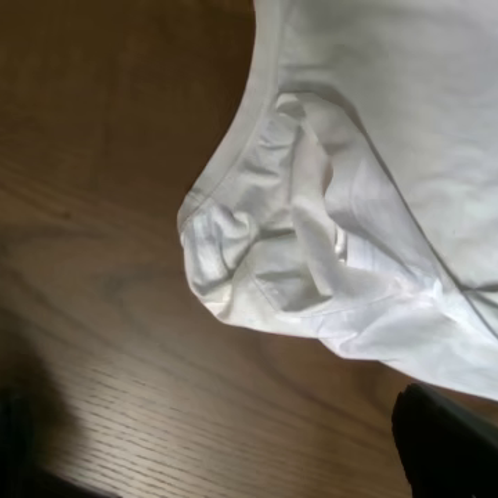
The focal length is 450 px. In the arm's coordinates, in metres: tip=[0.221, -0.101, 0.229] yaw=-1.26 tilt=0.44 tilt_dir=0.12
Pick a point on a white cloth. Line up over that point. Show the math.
White cloth: at (415, 216)
Spot straight below the gripper: (186, 286)
Error right in the image ~ 0.174 m
Error up in the image ~ 0.054 m
Image right, in the arm's axes = (cos(yaw), sin(yaw)) = (cos(-1.26), sin(-1.26)) = (0.306, -0.952)
Image up, in the arm's axes = (-sin(yaw), cos(yaw)) = (0.952, 0.306)
Move = error right * image right + error up * image up = 0.174 * (0.306, -0.952) + 0.054 * (0.952, 0.306) = (0.105, -0.149) m
Goal = tip + move = (0.221, -0.101) + (0.105, -0.149) = (0.326, -0.250) m
Distance to move = sqrt(0.105**2 + (-0.149)**2) = 0.182 m
Already lined up (within 0.02 m)? 0.182 >= 0.02, so no
